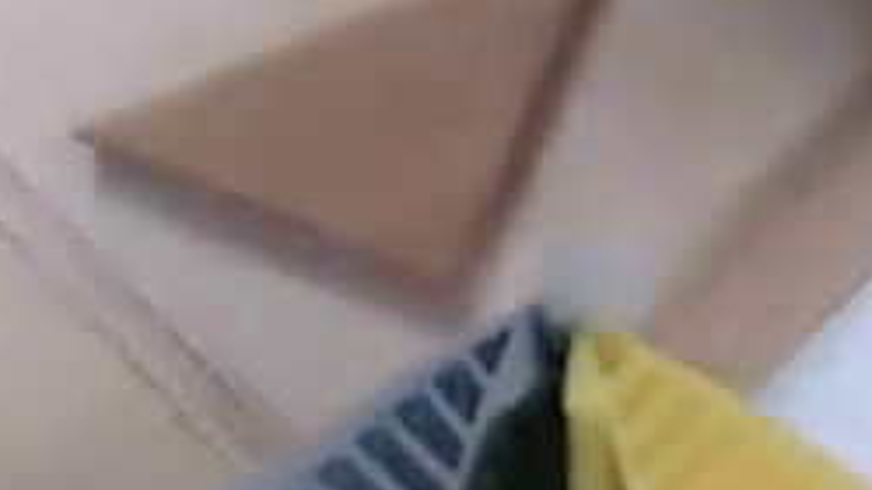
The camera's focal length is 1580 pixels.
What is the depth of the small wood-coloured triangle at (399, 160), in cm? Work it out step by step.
True span ≈ 2.7 cm
Edges: (343, 22), (455, 297)
Span in pixels = √((455 - 343)² + (297 - 22)²) = 297 px
Distance from the camera = focal length · true span / span in pixels = 1580 · 2.7 / 297 = 14.4 cm
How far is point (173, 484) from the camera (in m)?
0.141
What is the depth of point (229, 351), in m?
0.141
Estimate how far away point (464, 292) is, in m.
0.142
